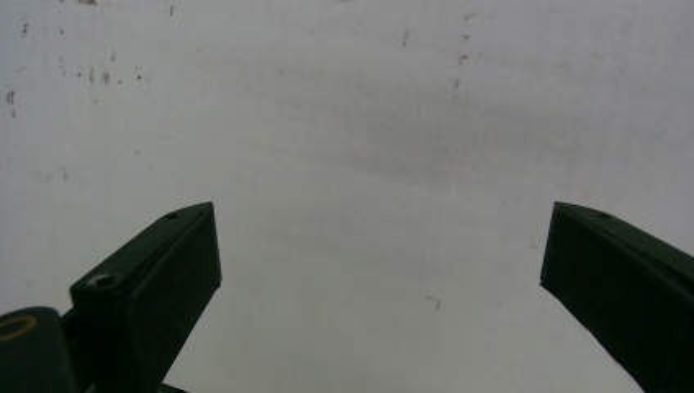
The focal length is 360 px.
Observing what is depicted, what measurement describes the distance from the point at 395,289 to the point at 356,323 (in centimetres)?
3.0

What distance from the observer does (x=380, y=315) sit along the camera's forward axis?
0.186 meters

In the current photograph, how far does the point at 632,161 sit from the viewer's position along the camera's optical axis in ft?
0.491

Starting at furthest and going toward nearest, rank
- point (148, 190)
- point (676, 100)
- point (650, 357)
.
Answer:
point (148, 190)
point (676, 100)
point (650, 357)

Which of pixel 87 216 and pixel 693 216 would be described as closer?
pixel 693 216

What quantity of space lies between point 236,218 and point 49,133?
0.136m

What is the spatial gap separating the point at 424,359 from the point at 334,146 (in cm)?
11.9

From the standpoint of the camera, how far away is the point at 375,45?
16.7cm

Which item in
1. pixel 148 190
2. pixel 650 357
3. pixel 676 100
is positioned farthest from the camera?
pixel 148 190

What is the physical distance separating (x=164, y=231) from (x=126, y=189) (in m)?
0.162

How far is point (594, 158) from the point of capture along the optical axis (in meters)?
0.153

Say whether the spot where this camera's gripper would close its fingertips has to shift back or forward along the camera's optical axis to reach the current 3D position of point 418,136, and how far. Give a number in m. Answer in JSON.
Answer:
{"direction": "forward", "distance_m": 0.056}

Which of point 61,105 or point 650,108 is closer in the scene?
point 650,108

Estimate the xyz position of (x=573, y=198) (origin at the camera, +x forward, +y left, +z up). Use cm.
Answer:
(15.7, -10.1, -0.1)

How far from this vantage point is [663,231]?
0.495 ft

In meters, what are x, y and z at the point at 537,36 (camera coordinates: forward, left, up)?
(0.151, -0.082, 0.068)

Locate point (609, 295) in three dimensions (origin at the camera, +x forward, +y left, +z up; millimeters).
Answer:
(74, -55, -21)

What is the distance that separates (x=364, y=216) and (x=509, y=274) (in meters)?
0.075

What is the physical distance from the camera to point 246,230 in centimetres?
19.8

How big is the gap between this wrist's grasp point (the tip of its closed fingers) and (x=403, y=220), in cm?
6.7

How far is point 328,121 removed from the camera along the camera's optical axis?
0.583ft

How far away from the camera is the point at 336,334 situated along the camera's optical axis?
0.194 meters

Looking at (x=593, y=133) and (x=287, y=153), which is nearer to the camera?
(x=593, y=133)

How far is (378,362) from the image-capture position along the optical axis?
19.1 cm

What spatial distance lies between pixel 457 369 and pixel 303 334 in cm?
8.3

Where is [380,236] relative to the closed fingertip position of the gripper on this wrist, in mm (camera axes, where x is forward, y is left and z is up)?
(68, -8, -14)

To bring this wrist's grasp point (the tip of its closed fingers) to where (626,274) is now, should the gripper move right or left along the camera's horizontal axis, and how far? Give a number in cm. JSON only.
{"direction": "right", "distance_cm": 4.7}
